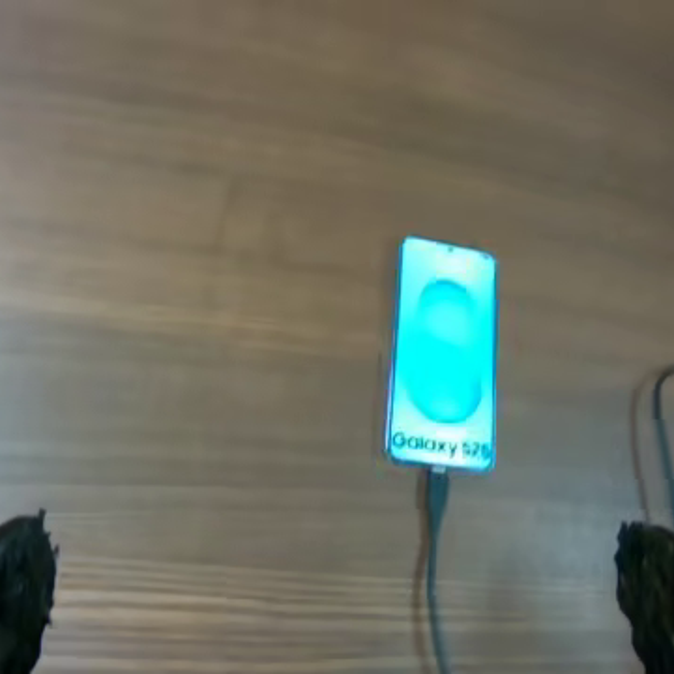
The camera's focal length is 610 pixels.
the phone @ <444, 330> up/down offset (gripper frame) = Down 94mm.
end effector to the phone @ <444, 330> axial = 281mm.
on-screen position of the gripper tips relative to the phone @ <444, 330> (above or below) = Below.
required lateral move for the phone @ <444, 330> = Right.
